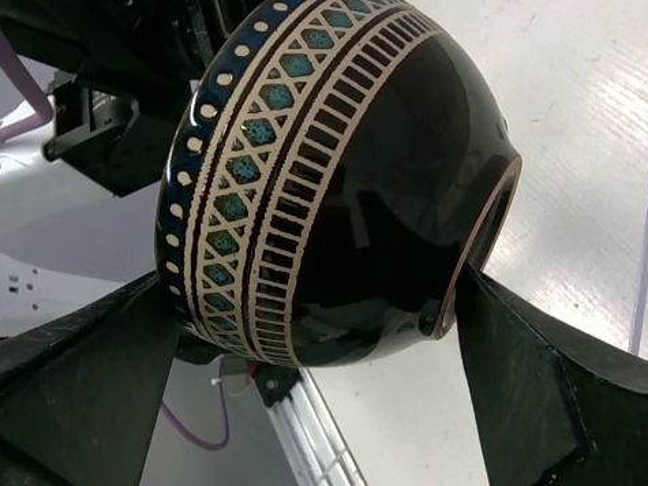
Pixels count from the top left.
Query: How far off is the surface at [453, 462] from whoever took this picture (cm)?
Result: Somewhere near 47.4 cm.
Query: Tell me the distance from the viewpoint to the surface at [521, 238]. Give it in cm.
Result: That's 44.7 cm.
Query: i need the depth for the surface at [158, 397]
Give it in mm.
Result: That's 131 mm.
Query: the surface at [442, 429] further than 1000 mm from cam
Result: No.
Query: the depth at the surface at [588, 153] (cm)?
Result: Maybe 41.0 cm.
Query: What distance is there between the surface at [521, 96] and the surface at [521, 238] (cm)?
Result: The distance is about 12.5 cm.
